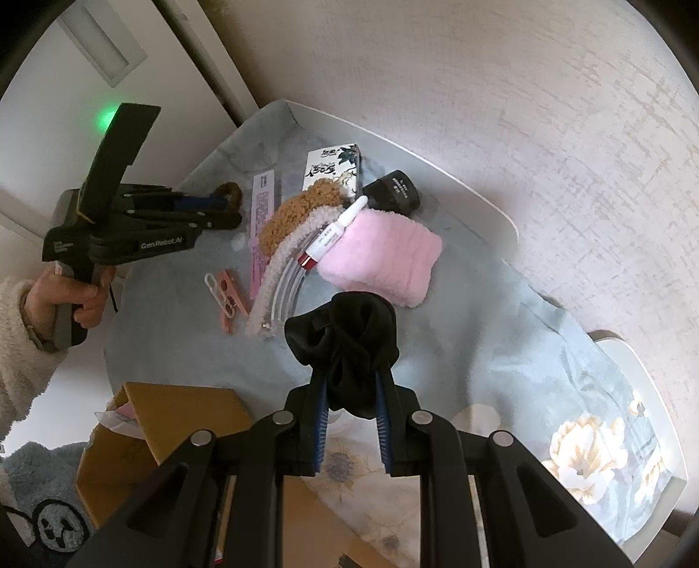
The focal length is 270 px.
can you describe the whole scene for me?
a fisheye view looks down on a surface covered with a pale blue floral cloth, with a pile of small items like a fluffy pink cloth, a black-lidded jar, a small tube and some clips. a black gripper is in the foreground, and a person's hand on the left is holding another black gripper device with a green light by it. there's an open cardboard box at the lower left and a light textured wall behind.
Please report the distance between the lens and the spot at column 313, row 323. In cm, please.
approximately 11cm
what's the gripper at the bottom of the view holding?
a black satiny scrunchie
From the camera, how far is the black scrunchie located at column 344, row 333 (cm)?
approximately 10cm
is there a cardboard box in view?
yes, at the lower left
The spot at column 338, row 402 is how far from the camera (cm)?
approximately 10cm
